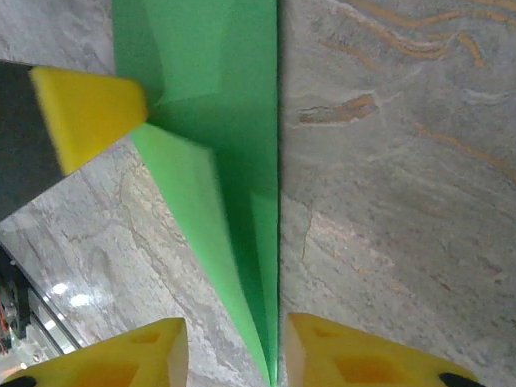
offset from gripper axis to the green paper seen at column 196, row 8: 1 centimeter to the left, then 7 centimeters up
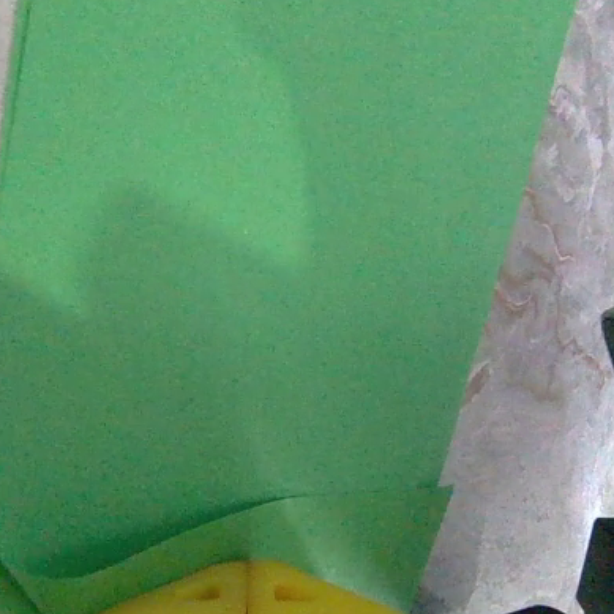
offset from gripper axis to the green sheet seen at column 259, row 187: 0 centimeters to the right, then 6 centimeters up
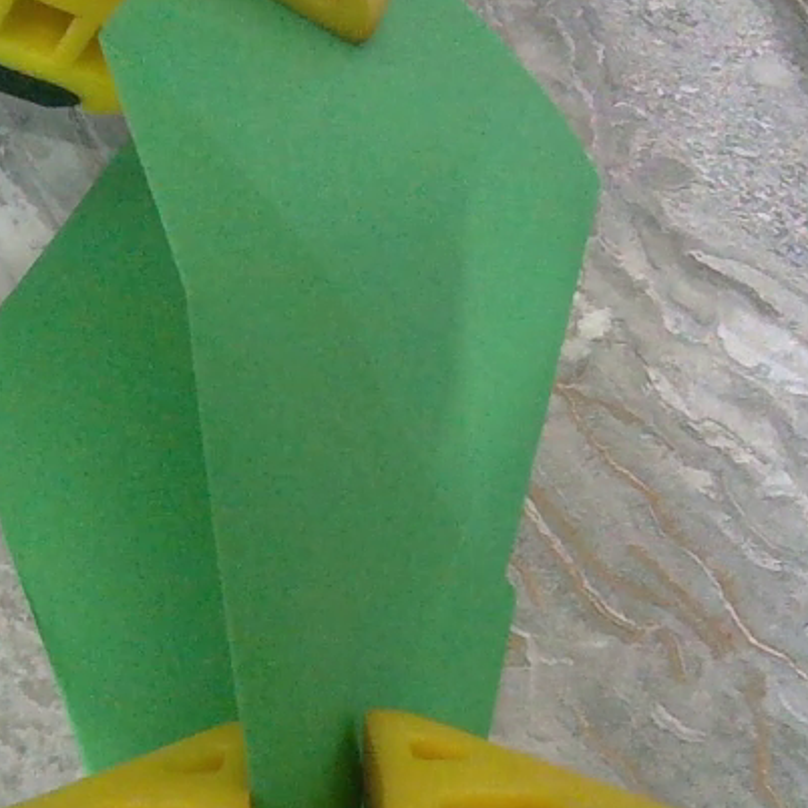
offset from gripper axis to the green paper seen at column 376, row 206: 1 centimeter to the right, then 6 centimeters up
